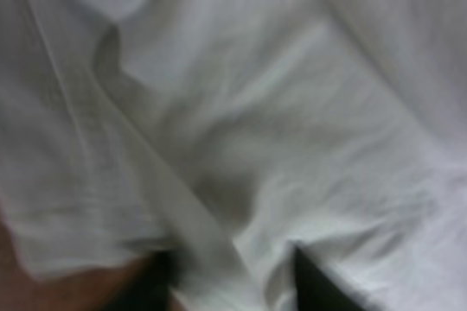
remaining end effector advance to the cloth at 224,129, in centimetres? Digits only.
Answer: 1.7
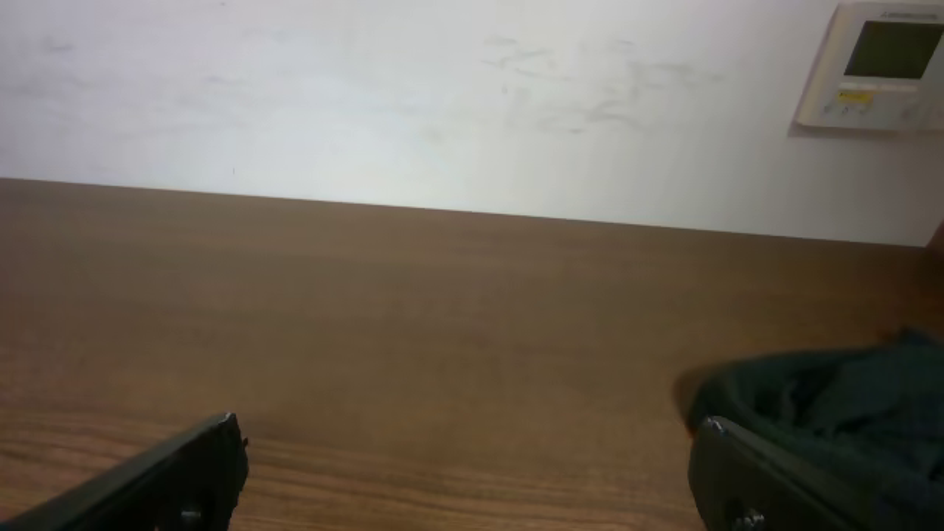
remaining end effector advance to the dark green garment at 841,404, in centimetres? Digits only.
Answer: 16.0
